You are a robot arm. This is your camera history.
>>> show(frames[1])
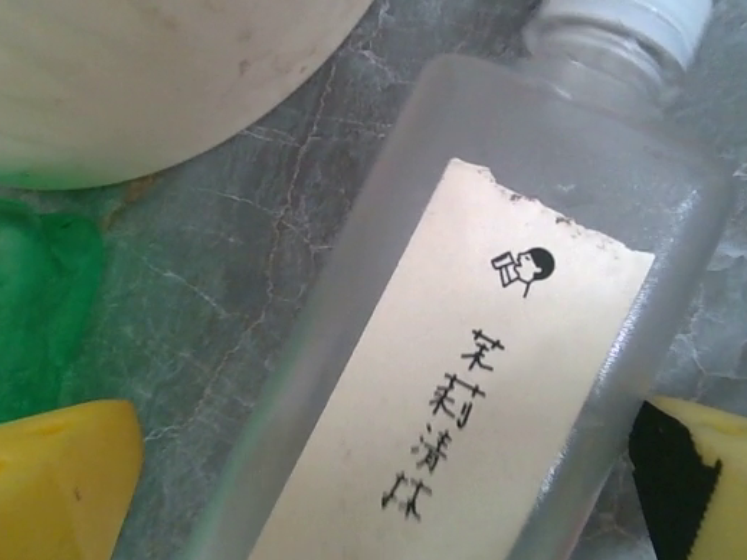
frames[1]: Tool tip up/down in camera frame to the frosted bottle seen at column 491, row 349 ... Up
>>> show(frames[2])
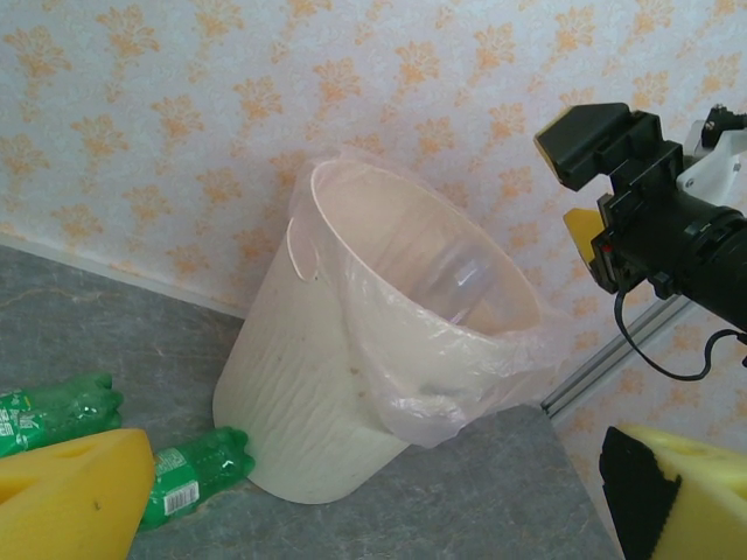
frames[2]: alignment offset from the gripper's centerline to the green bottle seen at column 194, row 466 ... Left 6.3 inches, down 10.0 inches
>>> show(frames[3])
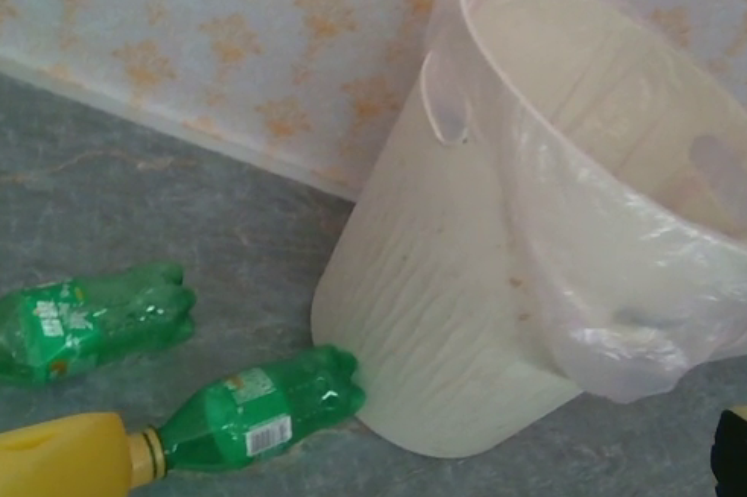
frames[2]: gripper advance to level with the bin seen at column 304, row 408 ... 9.8 inches
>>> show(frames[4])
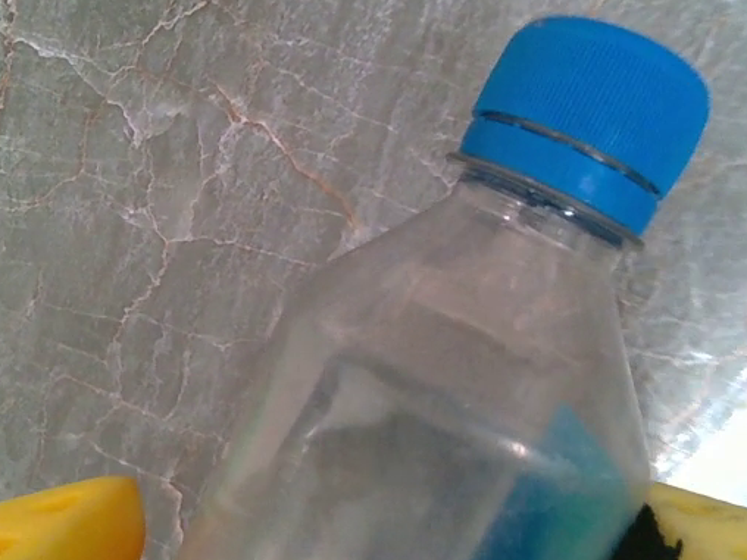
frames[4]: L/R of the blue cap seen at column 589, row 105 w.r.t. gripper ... Right
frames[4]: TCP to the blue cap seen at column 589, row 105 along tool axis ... 0.2 inches
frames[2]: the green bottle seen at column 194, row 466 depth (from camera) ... 16.0 inches
